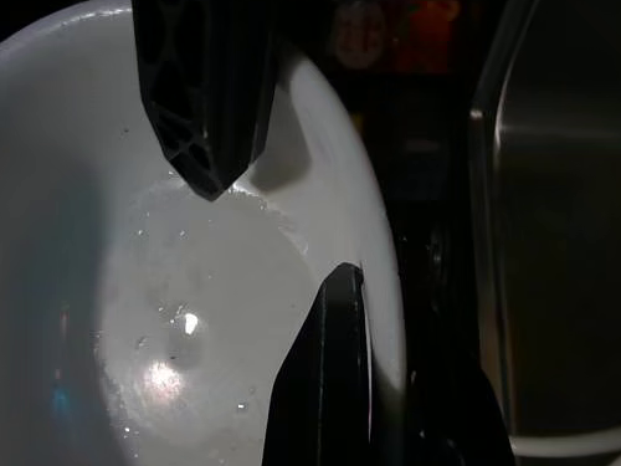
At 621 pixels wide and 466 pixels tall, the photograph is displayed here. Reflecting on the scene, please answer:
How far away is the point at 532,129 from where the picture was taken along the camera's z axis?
1.579 ft

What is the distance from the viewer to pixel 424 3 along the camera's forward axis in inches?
20.83

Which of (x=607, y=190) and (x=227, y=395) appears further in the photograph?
(x=607, y=190)

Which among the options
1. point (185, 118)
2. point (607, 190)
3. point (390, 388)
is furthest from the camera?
point (607, 190)

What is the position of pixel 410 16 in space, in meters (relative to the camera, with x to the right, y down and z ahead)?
(0.108, -0.232, 0.533)

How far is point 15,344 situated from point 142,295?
4.1 centimetres

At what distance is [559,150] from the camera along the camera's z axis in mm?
471

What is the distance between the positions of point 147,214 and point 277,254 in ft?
0.149

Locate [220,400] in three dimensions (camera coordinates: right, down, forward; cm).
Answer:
(-2.3, 4.3, 13.1)

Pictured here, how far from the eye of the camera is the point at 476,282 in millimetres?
452

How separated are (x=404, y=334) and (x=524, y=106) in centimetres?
47.1

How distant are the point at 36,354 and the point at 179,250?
0.055 m

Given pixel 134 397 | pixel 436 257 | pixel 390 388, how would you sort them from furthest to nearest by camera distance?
pixel 436 257, pixel 134 397, pixel 390 388

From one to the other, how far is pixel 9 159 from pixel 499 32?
0.433 m

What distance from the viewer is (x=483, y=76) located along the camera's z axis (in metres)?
0.492

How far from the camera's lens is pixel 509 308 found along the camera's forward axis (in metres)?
0.422

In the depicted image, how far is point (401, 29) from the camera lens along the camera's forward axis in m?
0.539

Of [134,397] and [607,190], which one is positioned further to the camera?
[607,190]

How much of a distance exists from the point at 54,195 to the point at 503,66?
1.435 ft

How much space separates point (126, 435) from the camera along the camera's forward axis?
0.469ft

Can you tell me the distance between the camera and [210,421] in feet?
0.430

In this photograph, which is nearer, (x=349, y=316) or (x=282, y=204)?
(x=349, y=316)

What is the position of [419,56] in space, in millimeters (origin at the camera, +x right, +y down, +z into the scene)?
(121, -195, 550)
